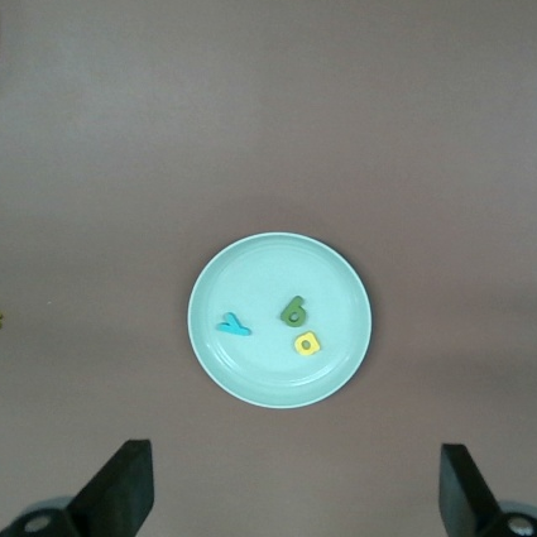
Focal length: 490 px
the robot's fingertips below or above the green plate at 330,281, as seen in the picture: Below.
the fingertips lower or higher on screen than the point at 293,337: Lower.
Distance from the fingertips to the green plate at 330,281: 378 millimeters.
